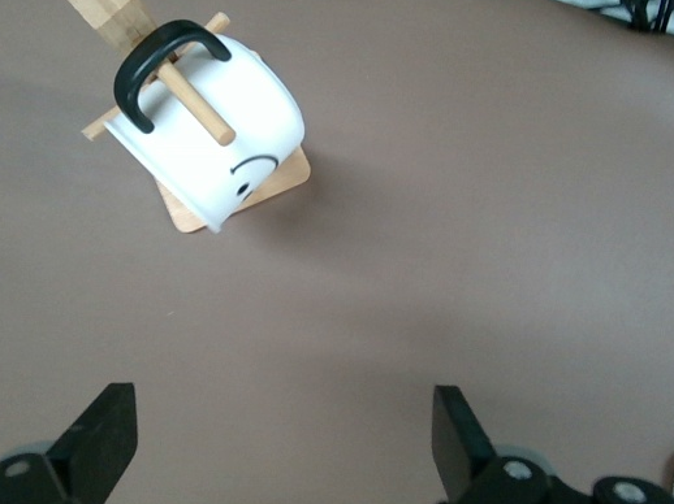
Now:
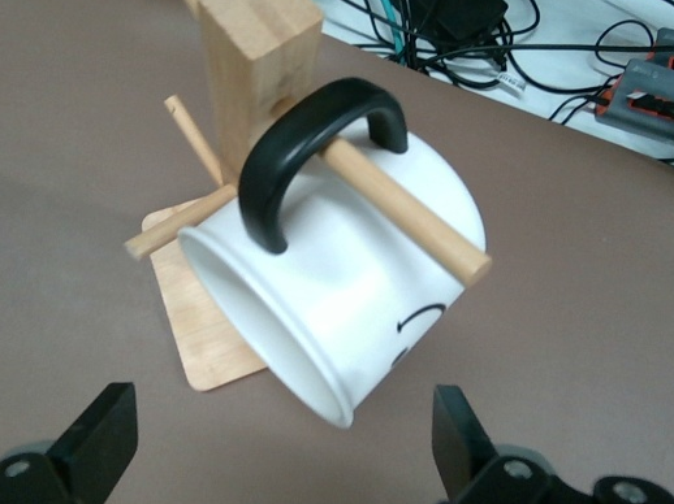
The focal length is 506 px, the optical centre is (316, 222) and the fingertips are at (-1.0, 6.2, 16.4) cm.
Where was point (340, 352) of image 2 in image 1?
[198, 193]
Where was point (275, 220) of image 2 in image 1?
[138, 114]
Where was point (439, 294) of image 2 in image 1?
[258, 150]
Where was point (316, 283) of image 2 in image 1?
[174, 150]
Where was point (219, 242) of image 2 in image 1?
[118, 130]
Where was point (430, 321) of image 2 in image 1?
[261, 166]
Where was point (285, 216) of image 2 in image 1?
[153, 109]
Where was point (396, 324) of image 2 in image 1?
[229, 169]
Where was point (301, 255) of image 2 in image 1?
[163, 132]
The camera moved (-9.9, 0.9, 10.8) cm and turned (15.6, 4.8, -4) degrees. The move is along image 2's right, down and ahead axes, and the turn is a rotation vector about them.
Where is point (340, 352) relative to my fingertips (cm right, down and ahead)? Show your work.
Same point in image 1: (198, 193)
Lens distortion: small
With the camera's turn undone = (198, 193) rotated by (-15.6, -4.8, 4) degrees = (147, 323)
Parallax in x = 147 - 340 = -193 px
Pixels from centre = 147 - 316 = -169 px
Depth = (focal length · move right - pixels from centre · move ahead) / parallax = (506 · (-9.9) - (-169) · 10.8) / (-193) = (-5009.4 - (-1825.2)) / (-193) = -3184.2 / (-193) = 16.5 cm
Right of the camera = (x - centre x) · depth / focal length = (340 - 316) · 16.5 / 506 = 0.8 cm
Down from the camera = (y - centre y) · depth / focal length = (352 - 222) · 16.5 / 506 = 4.2 cm
From the fingertips = (right, down, depth) - fingertips = (0.8, 4.2, 16.5) - (-1.0, 6.2, 16.4) = (1.8, -2.0, 0.1) cm
Between the fingers? no
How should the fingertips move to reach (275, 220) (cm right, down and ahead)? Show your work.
Same point in image 1: (138, 114)
Lens distortion: small
With the camera's turn undone = (138, 114) rotated by (-15.6, -4.8, 4) degrees = (97, 238)
Parallax in x = 97 - 275 = -178 px
Pixels from centre = 97 - 316 = -219 px
Depth = (focal length · move right - pixels from centre · move ahead) / parallax = (506 · (-9.9) - (-219) · 10.8) / (-178) = (-5009.4 - (-2365.2)) / (-178) = -2644.2 / (-178) = 14.9 cm
Right of the camera = (x - centre x) · depth / focal length = (275 - 316) · 14.9 / 506 = -1.2 cm
Down from the camera = (y - centre y) · depth / focal length = (220 - 222) · 14.9 / 506 = -0.1 cm
From the fingertips = (right, down, depth) - fingertips = (-1.2, -0.1, 14.9) - (-1.0, 6.2, 16.4) = (-0.2, -6.3, -1.5) cm
Between the fingers? no
